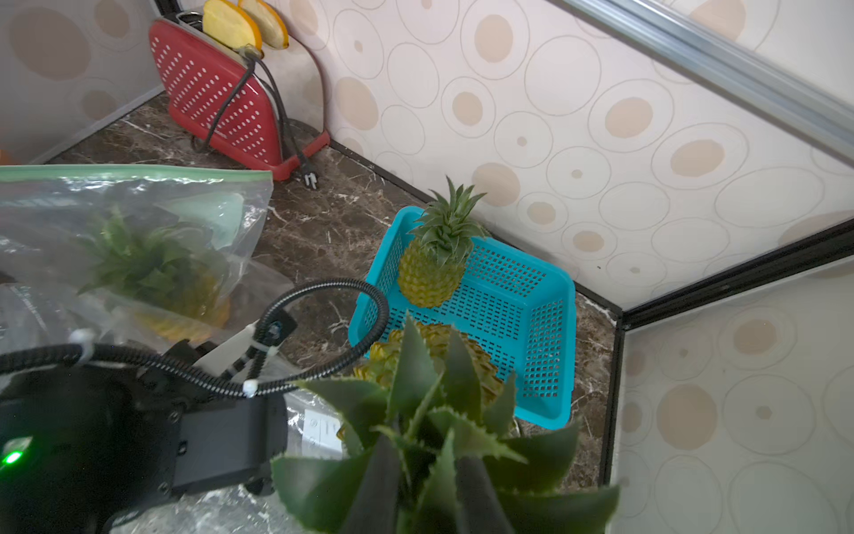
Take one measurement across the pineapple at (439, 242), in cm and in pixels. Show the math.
True span ≈ 9.1 cm
Endpoints: (413, 228), (467, 258)
Span in the image = √((467 - 413)² + (258 - 228)²) = 62 px
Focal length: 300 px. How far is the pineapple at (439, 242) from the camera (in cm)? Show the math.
Distance = focal length · true span / span in the image = 300 · 9.1 / 62 = 44.0 cm
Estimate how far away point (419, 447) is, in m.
0.079
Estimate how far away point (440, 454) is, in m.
0.076
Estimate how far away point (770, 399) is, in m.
0.410
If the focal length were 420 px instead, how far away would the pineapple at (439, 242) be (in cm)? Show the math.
Distance = focal length · true span / span in the image = 420 · 9.1 / 62 = 61.6 cm
